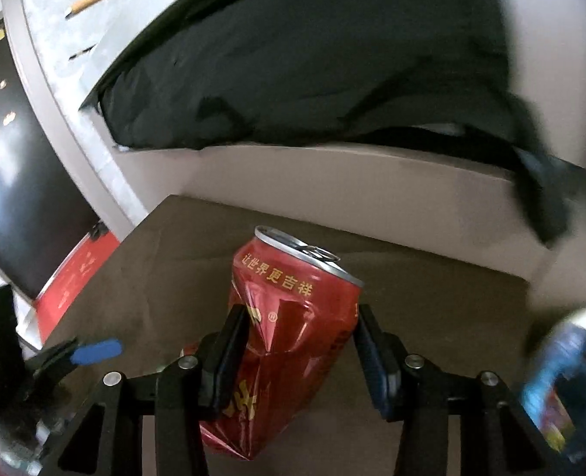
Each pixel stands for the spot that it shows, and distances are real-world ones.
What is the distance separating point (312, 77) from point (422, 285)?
0.196 m

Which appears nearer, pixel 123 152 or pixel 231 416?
pixel 231 416

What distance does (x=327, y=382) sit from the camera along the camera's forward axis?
0.182m

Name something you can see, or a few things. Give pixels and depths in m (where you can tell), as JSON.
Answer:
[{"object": "dark panel", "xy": [8, 157]}, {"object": "black garment", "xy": [302, 57], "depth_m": 0.162}, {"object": "dented red drink can", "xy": [285, 329], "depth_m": 0.089}]

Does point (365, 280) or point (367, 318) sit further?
point (365, 280)

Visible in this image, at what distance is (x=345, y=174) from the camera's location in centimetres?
23.8

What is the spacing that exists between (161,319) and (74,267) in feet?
6.144

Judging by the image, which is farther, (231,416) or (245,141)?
(245,141)

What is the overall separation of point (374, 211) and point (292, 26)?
181mm

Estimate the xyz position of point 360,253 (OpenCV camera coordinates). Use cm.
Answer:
(6.8, 1.6, 26.2)

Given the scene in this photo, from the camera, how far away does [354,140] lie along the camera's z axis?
0.214 m

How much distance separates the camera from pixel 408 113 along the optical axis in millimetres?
156

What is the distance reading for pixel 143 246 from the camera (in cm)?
38.9

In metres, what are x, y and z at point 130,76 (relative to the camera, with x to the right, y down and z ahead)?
(-0.239, -0.237, 0.282)

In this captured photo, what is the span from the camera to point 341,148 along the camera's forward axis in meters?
0.222

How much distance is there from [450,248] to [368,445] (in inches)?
7.25

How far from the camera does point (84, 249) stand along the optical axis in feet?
5.174

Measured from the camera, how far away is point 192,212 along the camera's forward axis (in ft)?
1.355
